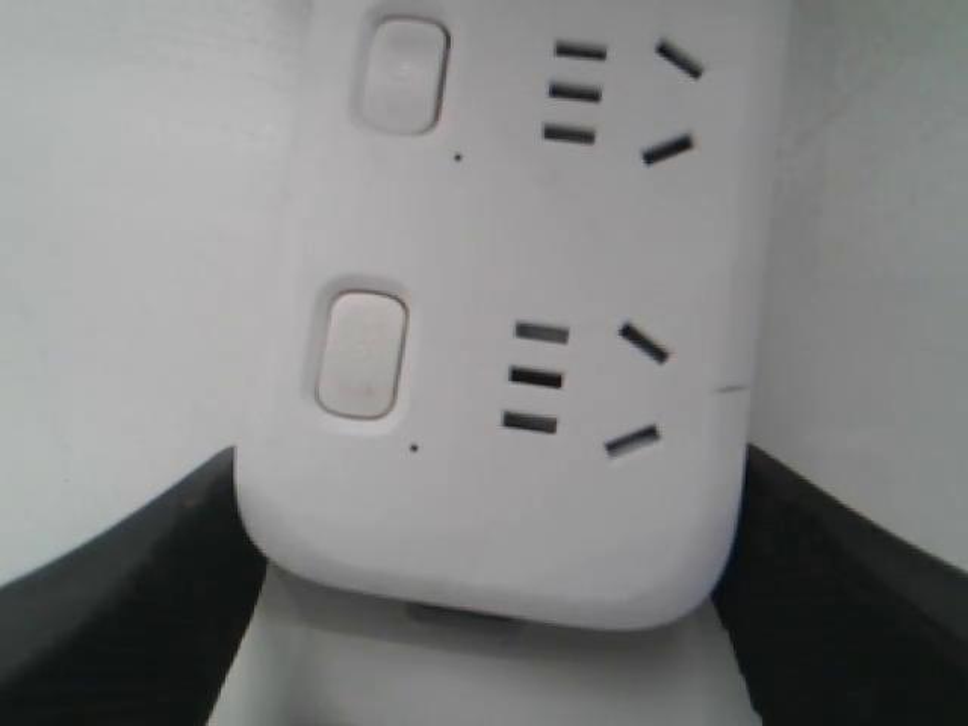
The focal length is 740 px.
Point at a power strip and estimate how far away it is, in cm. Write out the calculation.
Location: (502, 394)
Endpoints: (277, 271), (757, 321)
Size in pixels = sqrt((757 - 277)^2 + (321 - 271)^2) = 483 px
Physical size: about 6.5 cm
Depth = focal length * physical size / size in pixels = 740 * 6.5 / 483 = 10.0 cm
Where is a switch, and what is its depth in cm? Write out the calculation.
Location: (409, 49)
Endpoints: (366, 70), (441, 81)
Size in pixels = sqrt((441 - 366)^2 + (81 - 70)^2) = 76 px
Physical size: about 1.1 cm
Depth = focal length * physical size / size in pixels = 740 * 1.1 / 76 = 10.7 cm
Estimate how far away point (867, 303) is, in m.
0.13
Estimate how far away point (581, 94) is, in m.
0.10
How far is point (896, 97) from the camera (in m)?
0.14
